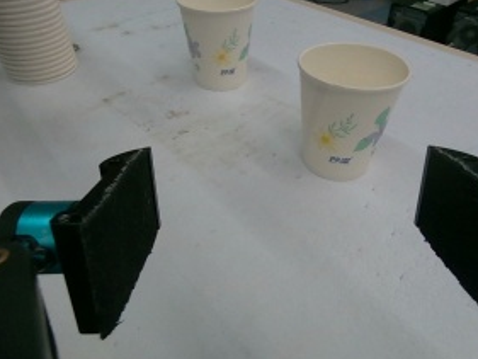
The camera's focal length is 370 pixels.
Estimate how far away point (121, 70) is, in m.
0.403
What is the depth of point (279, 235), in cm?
23.9
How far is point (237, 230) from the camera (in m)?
0.241
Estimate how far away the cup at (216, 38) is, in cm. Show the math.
Real span ≈ 5.7 cm
Edges: (187, 38), (249, 38)
Apparent span = 249 - 187 = 62 px
Distance from the camera = focal length * real span / apparent span = 370 * 5.7 / 62 = 34.0 cm
